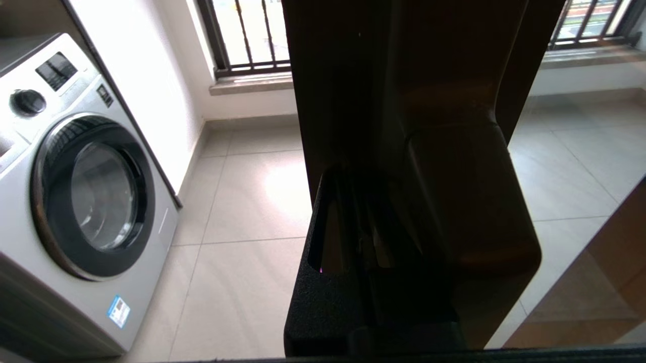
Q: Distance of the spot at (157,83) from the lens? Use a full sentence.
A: The distance from the camera to the spot at (157,83) comes out to 4.9 feet.
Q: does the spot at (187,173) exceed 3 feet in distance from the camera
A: Yes.
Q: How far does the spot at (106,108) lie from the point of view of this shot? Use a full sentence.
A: Seen from the camera, the spot at (106,108) lies at a depth of 3.5 feet.
